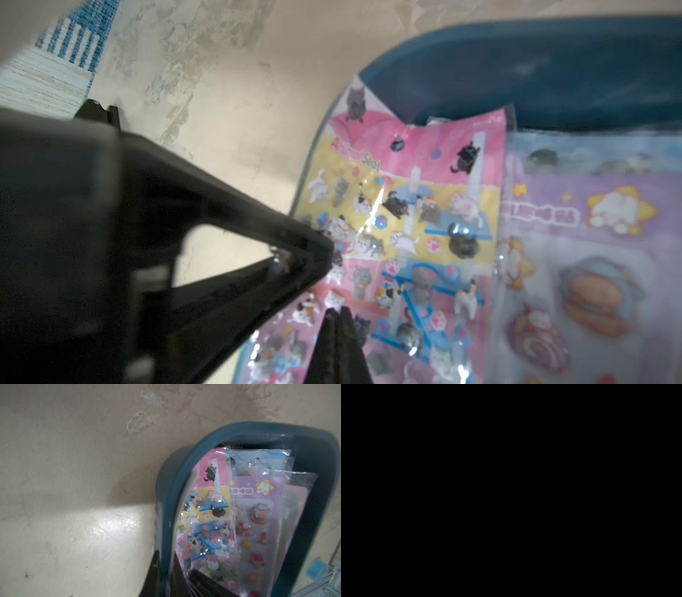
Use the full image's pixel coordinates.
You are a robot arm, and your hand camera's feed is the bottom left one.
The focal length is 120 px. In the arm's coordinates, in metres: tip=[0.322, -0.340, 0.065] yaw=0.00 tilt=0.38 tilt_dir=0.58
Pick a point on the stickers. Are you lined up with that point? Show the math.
Stickers: pixel (212, 513)
Where the gripper would land: (152, 523)
Error right in the image ≈ 0.054 m
Error up in the image ≈ 0.019 m
Image right, in the arm's axes = (cos(yaw), sin(yaw)) = (cos(0.00), sin(0.00)) = (1.000, 0.000)
Image up, in the arm's axes = (-sin(yaw), cos(yaw)) = (0.000, 1.000)
Move = error right · image right + error up · image up = 0.054 · (1.000, 0.000) + 0.019 · (0.000, 1.000) = (0.054, 0.019) m
Target = tip + move = (0.322, -0.340) + (0.054, 0.019) = (0.376, -0.321) m
Length of the move = √(0.054² + 0.019²) = 0.057 m
Lined up (within 0.02 m)? 0.057 ≥ 0.02, so no
